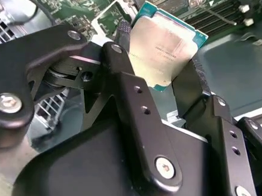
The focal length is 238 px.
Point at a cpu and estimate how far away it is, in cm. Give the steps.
Location: (160, 50)
Edge pixels: (130, 32), (185, 64)
Size in pixels = √((185 − 130)² + (64 − 32)²) = 64 px
True size ≈ 4.0 cm
Distance = focal length × true size / size in pixels = 238 × 4.0 / 64 = 14.9 cm
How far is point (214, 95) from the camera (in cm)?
12.4
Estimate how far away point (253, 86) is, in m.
0.23
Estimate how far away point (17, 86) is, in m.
0.07
